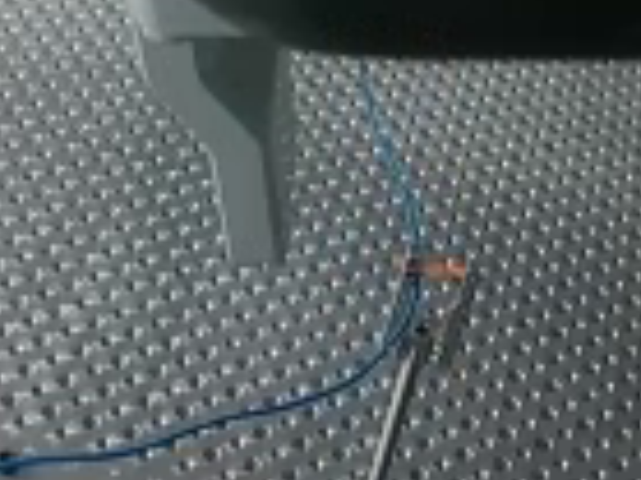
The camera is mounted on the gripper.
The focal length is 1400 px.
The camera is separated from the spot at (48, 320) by 73.0 cm.
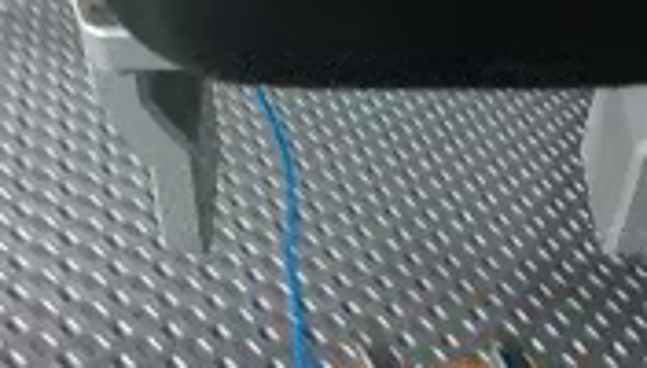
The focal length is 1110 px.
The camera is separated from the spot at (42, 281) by 46.1 cm.
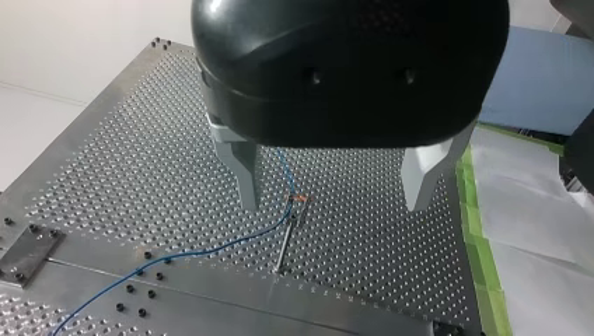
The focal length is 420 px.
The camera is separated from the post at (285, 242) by 71.6 cm.
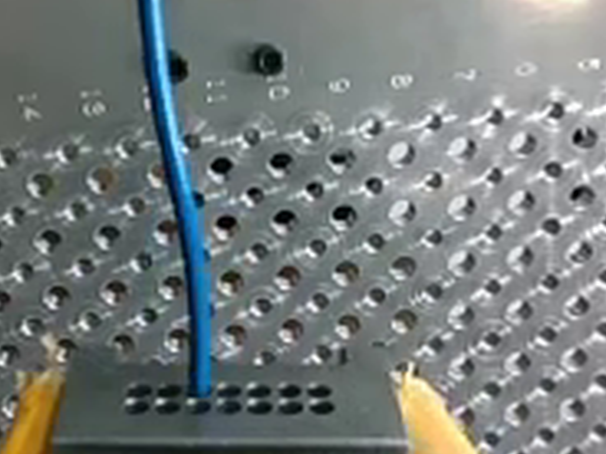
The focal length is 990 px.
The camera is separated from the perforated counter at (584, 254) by 35.6 cm.
